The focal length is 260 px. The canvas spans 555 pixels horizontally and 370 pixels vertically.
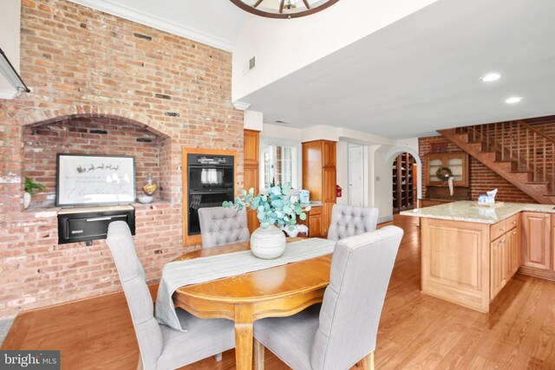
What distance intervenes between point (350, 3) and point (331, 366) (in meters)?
2.52

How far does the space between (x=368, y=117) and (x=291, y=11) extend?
3317 millimetres

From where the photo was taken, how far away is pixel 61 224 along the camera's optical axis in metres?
2.68

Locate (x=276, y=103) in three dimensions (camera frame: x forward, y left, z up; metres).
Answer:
(3.90, 0.02, 1.21)

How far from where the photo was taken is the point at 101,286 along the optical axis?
293 cm

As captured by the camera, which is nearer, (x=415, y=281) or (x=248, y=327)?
(x=248, y=327)

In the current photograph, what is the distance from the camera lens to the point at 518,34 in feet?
6.68

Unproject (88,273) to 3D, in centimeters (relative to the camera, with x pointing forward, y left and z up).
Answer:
(285, 205, -96)

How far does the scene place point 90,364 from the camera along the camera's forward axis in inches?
71.7

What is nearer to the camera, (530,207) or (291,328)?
(291,328)

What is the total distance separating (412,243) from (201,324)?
15.3 ft

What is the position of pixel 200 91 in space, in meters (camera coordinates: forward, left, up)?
(3.52, 1.02, 1.25)

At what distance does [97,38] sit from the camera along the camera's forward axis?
282 cm

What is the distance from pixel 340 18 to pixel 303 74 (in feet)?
2.28

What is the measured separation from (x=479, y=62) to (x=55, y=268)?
4.69 m

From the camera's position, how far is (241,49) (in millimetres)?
3602

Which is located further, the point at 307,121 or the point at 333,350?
the point at 307,121

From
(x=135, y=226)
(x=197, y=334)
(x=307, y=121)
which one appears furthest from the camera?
(x=307, y=121)

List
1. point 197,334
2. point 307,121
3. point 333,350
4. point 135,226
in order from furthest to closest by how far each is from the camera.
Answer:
point 307,121
point 135,226
point 197,334
point 333,350

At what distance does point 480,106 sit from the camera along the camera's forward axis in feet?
13.4

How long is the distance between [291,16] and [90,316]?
3118 millimetres

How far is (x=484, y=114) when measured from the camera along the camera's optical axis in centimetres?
460

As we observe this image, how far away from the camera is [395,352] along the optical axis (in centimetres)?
193
